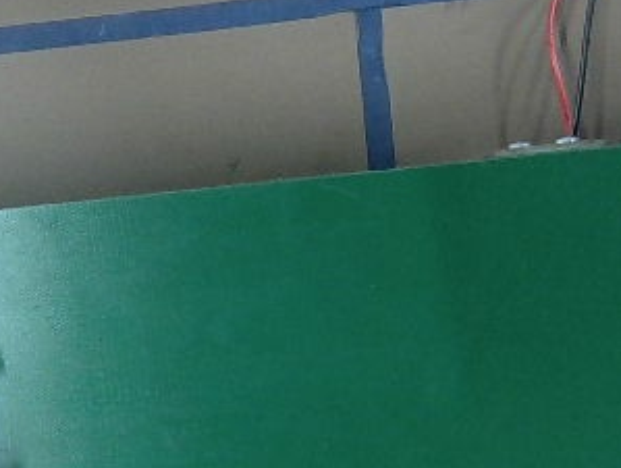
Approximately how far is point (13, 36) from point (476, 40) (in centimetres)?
17.4

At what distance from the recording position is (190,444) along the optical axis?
0.29m

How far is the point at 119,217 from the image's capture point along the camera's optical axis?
0.964ft

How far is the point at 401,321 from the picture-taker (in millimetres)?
292

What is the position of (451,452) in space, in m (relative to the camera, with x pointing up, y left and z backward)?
(-0.066, -0.043, -0.289)

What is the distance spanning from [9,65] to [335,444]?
0.632 feet

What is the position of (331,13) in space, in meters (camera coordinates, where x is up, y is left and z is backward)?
(0.082, -0.008, -0.368)

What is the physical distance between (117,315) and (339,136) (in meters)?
0.12

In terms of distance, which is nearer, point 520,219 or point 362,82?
point 520,219

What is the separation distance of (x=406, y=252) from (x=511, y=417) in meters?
0.06

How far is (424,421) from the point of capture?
0.29 meters

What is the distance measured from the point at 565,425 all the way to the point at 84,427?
0.480 ft

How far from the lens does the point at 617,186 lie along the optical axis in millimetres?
292

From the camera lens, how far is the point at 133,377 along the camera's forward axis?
0.959 feet

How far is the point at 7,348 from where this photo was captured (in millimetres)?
293

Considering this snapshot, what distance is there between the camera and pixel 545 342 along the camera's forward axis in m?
0.29

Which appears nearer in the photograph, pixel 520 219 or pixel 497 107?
pixel 520 219

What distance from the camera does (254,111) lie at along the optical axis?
1.200 feet

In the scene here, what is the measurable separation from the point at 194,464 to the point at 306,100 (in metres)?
0.15

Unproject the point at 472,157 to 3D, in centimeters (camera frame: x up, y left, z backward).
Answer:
(2.8, -6.0, -36.3)

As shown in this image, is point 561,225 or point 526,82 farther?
point 526,82
